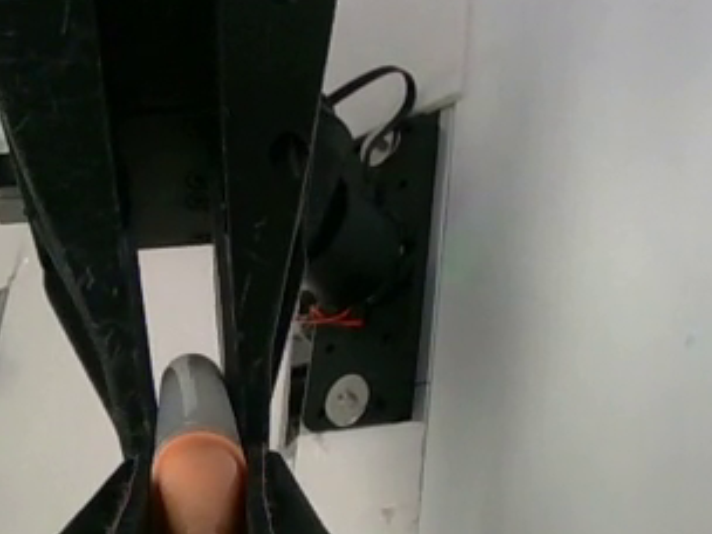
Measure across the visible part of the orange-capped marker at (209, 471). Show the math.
Physical size: about 1.4 cm
Edge pixels: (153, 471), (244, 471)
Apparent size = 244 - 153 = 91 px
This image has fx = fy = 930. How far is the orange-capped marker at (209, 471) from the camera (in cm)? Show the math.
Depth = focal length * physical size / apparent size = 930 * 1.4 / 91 = 14.3 cm
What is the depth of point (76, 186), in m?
0.181
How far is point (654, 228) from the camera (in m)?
0.422
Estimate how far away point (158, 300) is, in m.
0.695
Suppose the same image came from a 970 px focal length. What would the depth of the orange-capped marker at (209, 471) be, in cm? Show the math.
Depth = focal length * physical size / apparent size = 970 * 1.4 / 91 = 14.9 cm
